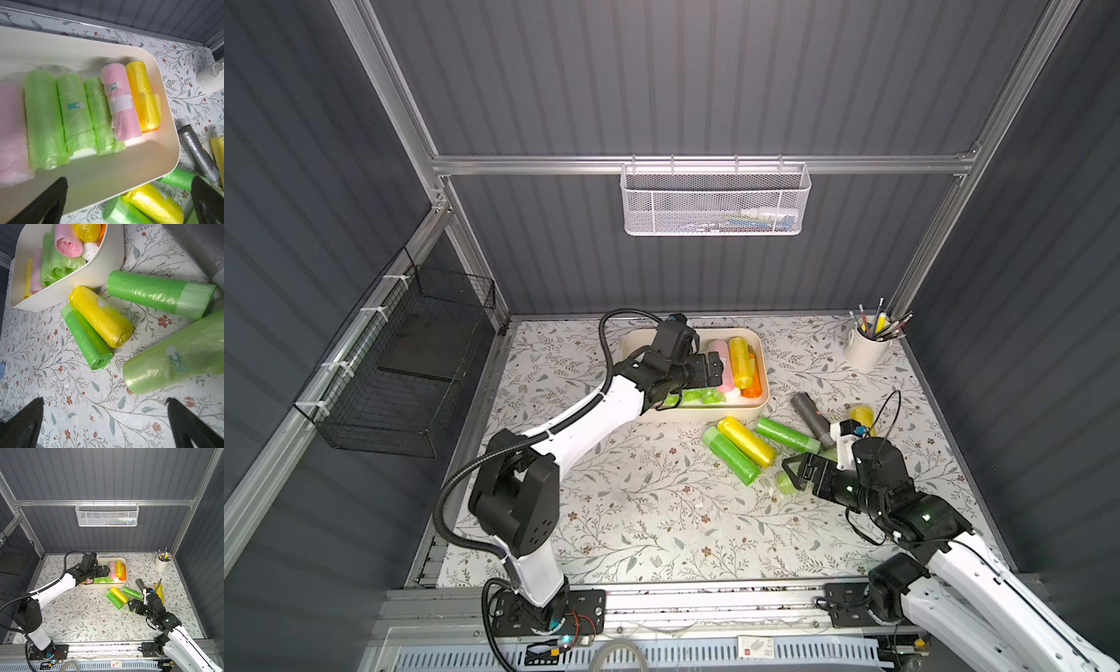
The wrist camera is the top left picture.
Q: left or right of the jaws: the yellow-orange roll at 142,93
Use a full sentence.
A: To line up with the yellow-orange roll at 142,93, the gripper must shift right.
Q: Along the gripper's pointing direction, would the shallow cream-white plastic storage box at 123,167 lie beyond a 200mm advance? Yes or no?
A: no
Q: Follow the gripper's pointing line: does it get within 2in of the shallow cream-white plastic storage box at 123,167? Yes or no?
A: no
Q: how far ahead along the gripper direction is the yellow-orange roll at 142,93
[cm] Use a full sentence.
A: The fingertips would draw even with the yellow-orange roll at 142,93 after a forward move of 16.7cm.
